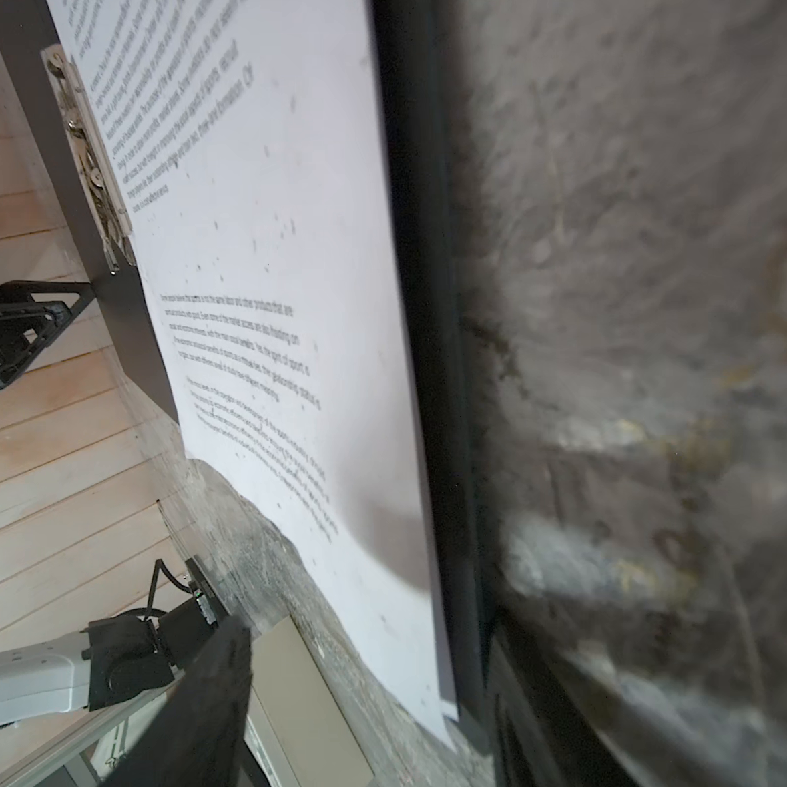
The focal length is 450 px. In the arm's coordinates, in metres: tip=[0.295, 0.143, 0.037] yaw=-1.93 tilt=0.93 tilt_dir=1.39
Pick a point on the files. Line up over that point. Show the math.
Files: at (275, 269)
Spot straight below the gripper: (419, 584)
Offset right in the image ≈ -0.052 m
Offset up in the image ≈ 0.056 m
Image right, in the arm's axes = (cos(yaw), sin(yaw)) = (cos(-1.93), sin(-1.93)) = (-0.352, -0.936)
Image up, in the arm's axes = (-sin(yaw), cos(yaw)) = (0.936, -0.352)
Move = offset right × image right + offset up × image up = -0.052 × (-0.352, -0.936) + 0.056 × (0.936, -0.352) = (0.071, 0.029) m
New position = tip + move = (0.295, 0.143) + (0.071, 0.029) = (0.366, 0.172) m
Length of the move = √(0.071² + 0.029²) = 0.077 m
Lined up before moving (within 0.02 m)? 0.077 ≥ 0.02, so no
